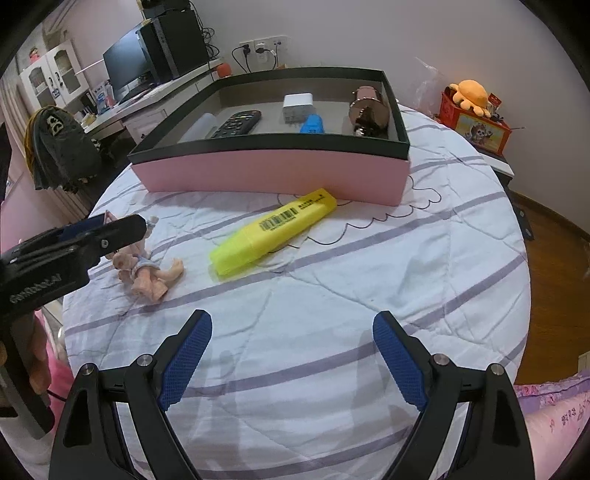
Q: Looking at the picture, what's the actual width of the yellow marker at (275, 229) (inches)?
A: 1.0 in
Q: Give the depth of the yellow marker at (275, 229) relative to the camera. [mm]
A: 157 mm
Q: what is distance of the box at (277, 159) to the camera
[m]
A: 0.163 m
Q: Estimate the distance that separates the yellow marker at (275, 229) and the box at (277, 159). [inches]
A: 2.2 in
